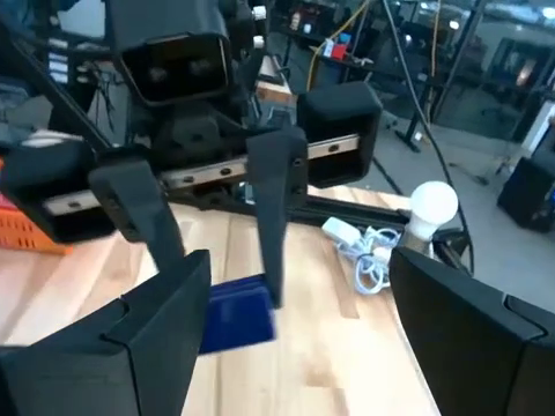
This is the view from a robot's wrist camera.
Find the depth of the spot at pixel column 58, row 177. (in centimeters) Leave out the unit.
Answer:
17.5
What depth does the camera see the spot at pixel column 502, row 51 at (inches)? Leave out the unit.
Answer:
177.8
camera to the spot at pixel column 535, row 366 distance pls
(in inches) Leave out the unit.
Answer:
2.3
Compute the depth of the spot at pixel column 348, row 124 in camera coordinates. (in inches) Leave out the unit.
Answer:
7.6
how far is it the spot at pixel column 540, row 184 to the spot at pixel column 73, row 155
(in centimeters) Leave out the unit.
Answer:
349.7
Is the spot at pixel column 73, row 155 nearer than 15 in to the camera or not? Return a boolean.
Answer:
true
